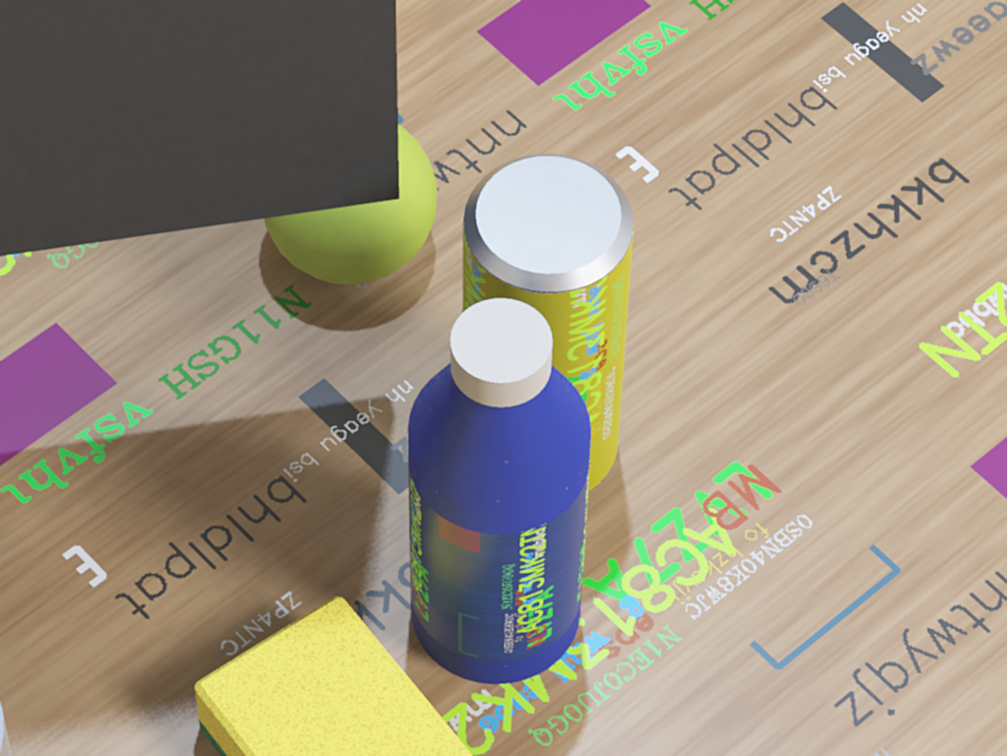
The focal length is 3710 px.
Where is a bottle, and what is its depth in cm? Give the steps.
Position in the image: (498, 500)
Opposite edges: (408, 491), (587, 491)
Size in pixels = 587 - 408 = 179 px
True size ≈ 5.5 cm
Depth = focal length * true size / size in pixels = 3710 * 5.5 / 179 = 114.0 cm
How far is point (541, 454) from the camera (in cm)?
111.3
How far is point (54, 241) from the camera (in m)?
1.186
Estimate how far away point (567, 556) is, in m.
1.163
